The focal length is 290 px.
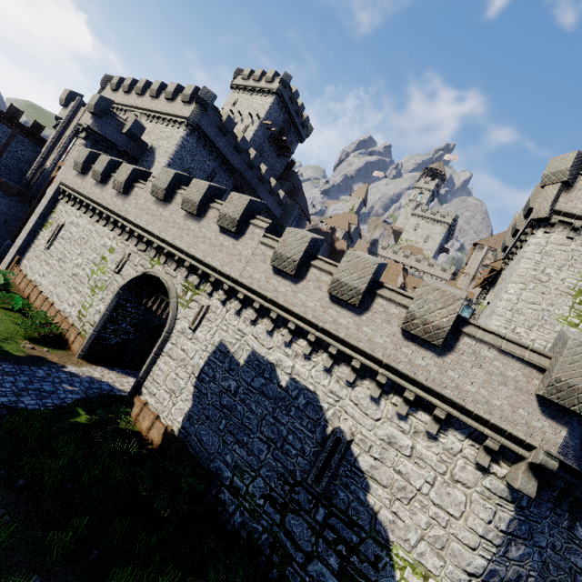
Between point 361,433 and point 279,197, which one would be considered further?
point 279,197

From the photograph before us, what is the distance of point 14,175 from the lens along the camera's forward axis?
1246 inches

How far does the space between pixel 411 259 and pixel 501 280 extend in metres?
53.0

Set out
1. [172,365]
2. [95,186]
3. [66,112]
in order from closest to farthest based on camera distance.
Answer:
[172,365]
[95,186]
[66,112]

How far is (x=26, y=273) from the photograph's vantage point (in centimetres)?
2202

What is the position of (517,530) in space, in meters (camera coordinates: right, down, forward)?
(6.63, 7.01, 8.51)

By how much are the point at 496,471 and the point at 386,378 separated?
3.88 metres

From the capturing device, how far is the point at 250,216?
1444 cm

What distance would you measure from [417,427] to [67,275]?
22636mm

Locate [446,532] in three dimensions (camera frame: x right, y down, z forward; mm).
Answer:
(4612, 7182, 8656)

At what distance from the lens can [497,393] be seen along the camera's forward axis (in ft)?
28.6

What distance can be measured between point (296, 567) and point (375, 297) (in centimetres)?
968

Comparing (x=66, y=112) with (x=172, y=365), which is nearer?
(x=172, y=365)

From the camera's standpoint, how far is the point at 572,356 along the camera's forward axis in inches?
307

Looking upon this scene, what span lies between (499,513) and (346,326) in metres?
6.92

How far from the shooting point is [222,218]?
47.4 ft

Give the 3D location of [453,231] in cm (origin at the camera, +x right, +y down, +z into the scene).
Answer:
(4459, -1636, 7994)

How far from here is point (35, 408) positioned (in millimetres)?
11617

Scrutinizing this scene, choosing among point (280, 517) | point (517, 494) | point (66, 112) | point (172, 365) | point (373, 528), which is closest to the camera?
point (517, 494)

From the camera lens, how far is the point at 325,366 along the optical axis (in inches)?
449

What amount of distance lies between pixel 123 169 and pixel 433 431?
2212 cm

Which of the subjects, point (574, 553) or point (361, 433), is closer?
point (361, 433)

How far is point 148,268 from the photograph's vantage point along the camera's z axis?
1686cm
